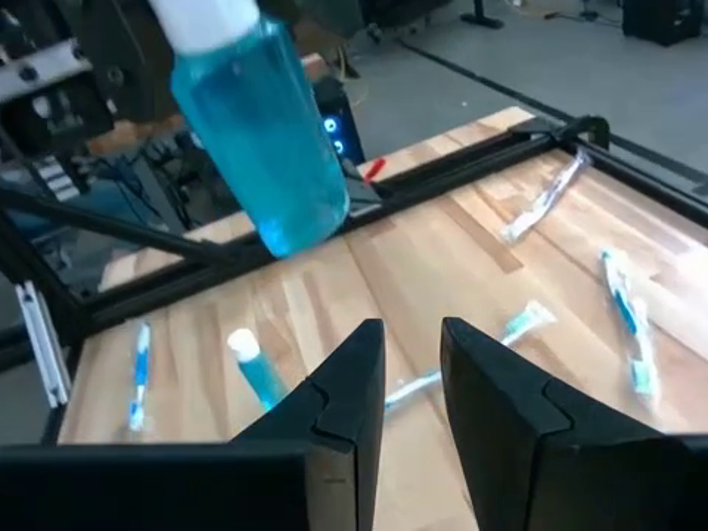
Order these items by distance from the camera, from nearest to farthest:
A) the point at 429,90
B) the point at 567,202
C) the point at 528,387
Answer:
1. the point at 528,387
2. the point at 567,202
3. the point at 429,90

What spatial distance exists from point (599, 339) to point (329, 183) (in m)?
0.37

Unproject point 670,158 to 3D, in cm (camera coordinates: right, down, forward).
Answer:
(138.8, -46.9, 203.2)

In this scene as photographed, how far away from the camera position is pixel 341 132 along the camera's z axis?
2313 millimetres

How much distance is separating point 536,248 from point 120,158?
5.088 feet

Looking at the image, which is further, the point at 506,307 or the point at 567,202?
the point at 567,202

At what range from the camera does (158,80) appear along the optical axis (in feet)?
0.53

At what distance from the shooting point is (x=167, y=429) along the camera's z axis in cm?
49.1

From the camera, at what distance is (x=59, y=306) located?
2.054 feet

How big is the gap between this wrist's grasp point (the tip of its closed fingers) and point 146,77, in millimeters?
126

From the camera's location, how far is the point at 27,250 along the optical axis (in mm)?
581

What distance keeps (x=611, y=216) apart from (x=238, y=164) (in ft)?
1.76

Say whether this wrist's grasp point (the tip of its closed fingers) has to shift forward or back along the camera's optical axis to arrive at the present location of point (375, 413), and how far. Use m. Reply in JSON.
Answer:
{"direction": "back", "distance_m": 0.029}

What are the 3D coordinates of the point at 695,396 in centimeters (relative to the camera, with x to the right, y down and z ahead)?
(26.7, 10.2, 36.2)

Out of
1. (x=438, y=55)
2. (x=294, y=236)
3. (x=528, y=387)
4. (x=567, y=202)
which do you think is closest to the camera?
(x=528, y=387)

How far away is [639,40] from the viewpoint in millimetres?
3138

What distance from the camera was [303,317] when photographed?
1.871 ft

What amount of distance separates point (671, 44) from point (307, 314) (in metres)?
3.46

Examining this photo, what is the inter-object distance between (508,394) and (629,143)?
257.2 centimetres

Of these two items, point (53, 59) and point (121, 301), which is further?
point (121, 301)

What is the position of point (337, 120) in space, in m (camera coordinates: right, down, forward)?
(-0.078, -0.686, 2.274)

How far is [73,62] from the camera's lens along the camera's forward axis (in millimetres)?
171

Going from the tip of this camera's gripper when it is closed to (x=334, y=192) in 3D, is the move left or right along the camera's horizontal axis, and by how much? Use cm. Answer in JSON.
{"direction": "left", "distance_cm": 2.2}

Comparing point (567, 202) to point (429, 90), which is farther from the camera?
point (429, 90)

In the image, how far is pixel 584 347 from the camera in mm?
425

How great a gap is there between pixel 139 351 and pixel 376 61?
4.36 metres

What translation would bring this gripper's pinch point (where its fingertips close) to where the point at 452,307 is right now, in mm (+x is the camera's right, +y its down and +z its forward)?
(90, 27, 405)
